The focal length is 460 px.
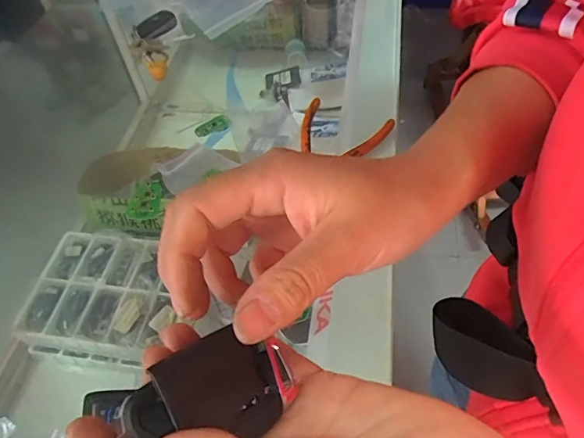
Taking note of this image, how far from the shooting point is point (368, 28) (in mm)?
625

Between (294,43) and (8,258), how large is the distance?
3.433 ft

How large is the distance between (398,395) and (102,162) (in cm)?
70.0

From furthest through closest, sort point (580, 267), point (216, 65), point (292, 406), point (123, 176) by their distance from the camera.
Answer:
1. point (216, 65)
2. point (123, 176)
3. point (292, 406)
4. point (580, 267)

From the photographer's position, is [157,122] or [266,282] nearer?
[266,282]

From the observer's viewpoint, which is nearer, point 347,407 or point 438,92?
point 347,407

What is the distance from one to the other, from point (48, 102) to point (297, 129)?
102.8cm

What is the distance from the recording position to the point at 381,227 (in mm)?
174

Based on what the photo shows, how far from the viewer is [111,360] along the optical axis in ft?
2.051

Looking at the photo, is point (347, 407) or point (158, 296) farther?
point (158, 296)

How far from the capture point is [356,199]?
0.565 feet

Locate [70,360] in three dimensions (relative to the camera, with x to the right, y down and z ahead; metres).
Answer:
(-0.307, 0.196, 0.640)

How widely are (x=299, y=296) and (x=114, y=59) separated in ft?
4.866

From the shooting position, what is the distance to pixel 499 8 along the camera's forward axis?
1155 mm

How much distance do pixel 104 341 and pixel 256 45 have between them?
70.8 centimetres

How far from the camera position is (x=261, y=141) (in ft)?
2.902

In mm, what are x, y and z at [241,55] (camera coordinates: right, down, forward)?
(-114, -367, 1030)

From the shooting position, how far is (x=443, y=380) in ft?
1.607

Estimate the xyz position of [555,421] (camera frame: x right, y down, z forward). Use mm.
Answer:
(158, 121, 271)

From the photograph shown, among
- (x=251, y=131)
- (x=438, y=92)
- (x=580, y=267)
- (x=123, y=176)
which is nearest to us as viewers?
(x=580, y=267)

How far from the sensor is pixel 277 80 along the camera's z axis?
0.964 metres

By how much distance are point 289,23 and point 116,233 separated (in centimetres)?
60.9

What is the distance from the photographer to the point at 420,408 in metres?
0.159
